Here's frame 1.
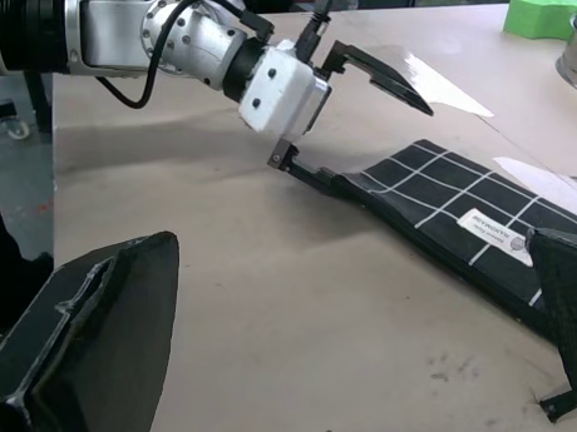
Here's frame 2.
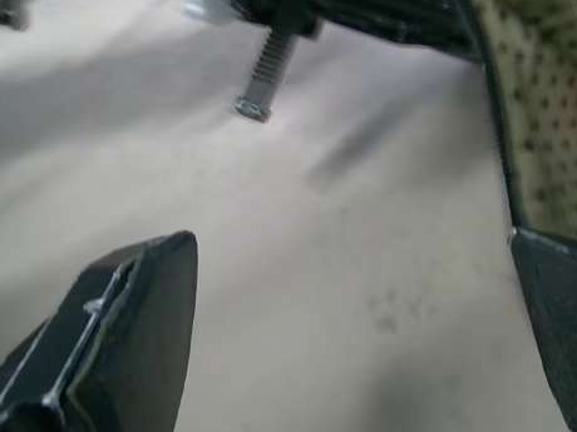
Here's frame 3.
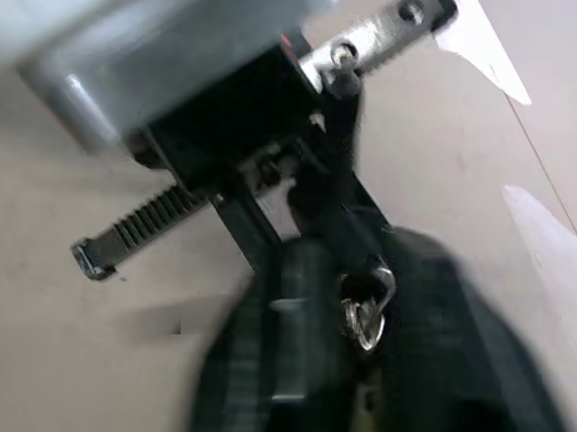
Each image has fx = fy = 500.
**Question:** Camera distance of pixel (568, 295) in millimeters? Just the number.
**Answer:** 238

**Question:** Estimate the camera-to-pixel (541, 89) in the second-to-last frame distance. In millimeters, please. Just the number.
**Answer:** 160

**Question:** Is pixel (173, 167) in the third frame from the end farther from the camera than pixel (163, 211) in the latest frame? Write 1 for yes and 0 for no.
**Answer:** 1

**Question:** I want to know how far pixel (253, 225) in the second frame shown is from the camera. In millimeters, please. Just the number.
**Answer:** 213

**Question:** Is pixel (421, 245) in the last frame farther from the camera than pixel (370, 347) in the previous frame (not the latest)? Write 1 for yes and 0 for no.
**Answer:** 0

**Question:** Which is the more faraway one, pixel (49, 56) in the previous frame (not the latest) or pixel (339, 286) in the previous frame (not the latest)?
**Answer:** pixel (49, 56) in the previous frame (not the latest)

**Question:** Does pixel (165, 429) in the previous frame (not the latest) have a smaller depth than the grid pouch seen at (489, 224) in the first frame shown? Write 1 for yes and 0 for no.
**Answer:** 1

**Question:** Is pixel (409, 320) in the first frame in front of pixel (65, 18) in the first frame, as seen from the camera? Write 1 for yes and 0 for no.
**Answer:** 1

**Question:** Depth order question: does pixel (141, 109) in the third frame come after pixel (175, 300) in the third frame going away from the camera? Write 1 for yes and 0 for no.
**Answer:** 0

